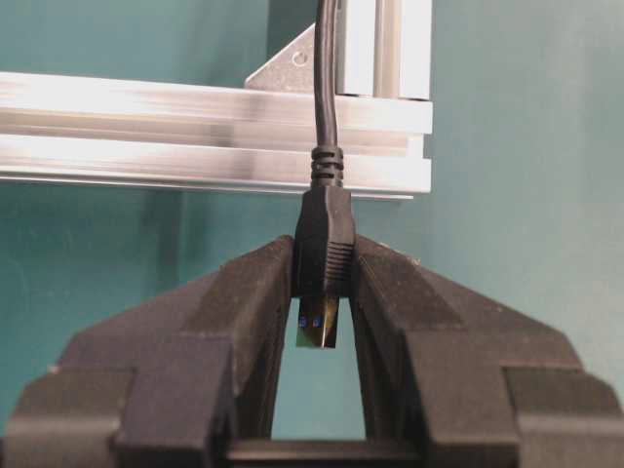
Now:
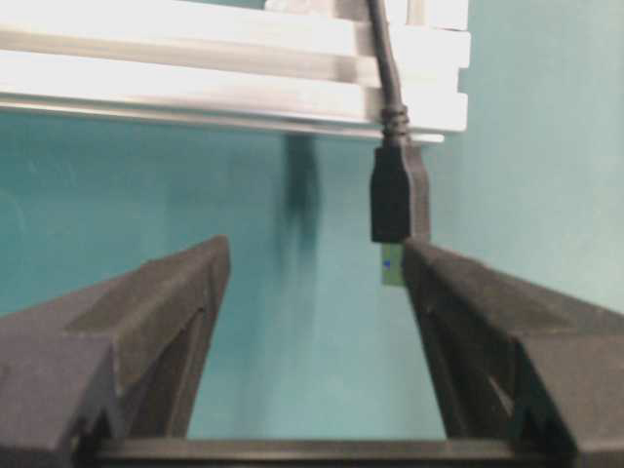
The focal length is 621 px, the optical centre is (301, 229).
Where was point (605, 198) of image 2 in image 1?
[570, 246]
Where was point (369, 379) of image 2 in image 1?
[349, 425]
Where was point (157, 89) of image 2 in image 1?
[143, 163]
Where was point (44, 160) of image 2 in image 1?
[39, 226]
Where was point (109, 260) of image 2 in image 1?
[102, 318]
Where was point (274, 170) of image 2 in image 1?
[255, 229]
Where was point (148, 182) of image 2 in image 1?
[137, 244]
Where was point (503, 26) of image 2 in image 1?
[469, 88]
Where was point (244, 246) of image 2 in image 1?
hidden
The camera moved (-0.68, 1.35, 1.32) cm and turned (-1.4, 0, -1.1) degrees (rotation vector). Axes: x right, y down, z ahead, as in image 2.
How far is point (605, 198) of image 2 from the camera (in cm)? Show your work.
In image 1: (570, 246)
Lens distortion: small
With the camera's turn undone = (570, 246) rotated by (1.4, 0, 1.1) degrees = (570, 236)
Disparity in y = 236 − 198 = 38 px
Pixels from centre = 236 − 229 = 7 px
Depth = (focal length × move down − pixels from centre × move ahead) ÷ disparity = (621 × 1.35 − 7 × 1.32) ÷ 38 = (838.35 − 9.24) ÷ 38 = 829.11 ÷ 38 = 21.8 cm
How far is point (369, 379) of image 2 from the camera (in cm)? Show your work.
In image 1: (349, 425)
Lens distortion: small
With the camera's turn undone = (349, 425) rotated by (1.4, 0, 1.1) degrees = (345, 409)
Disparity in y = 409 − 379 = 30 px
Pixels from centre = 409 − 229 = 180 px
Depth = (focal length × move down − pixels from centre × move ahead) ÷ disparity = (621 × 1.35 − 180 × 1.32) ÷ 30 = (838.35 − 237.6) ÷ 30 = 600.75 ÷ 30 = 20.0 cm
